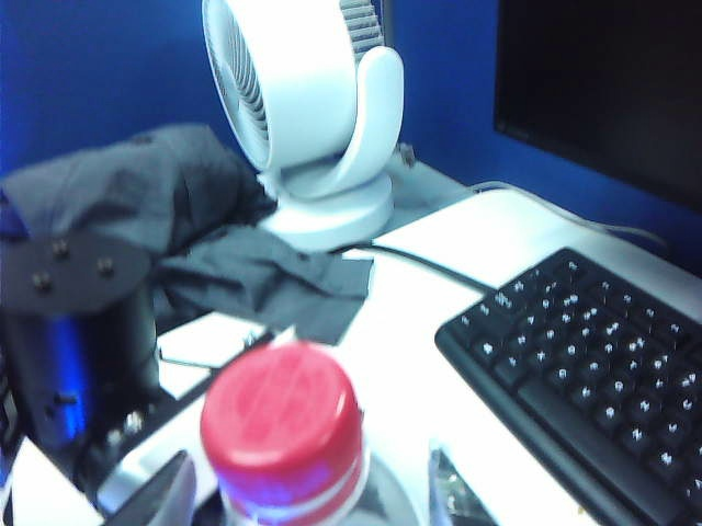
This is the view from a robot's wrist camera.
Horizontally, the white desk fan near (x=306, y=122) is offset from the gripper to the left.
Right now, the cap near (x=283, y=426) is 1.5 cm from the gripper tips.
Depth-wise, along the approach, the white desk fan near (x=306, y=122) lies in front of the fingers by 42.8 cm.
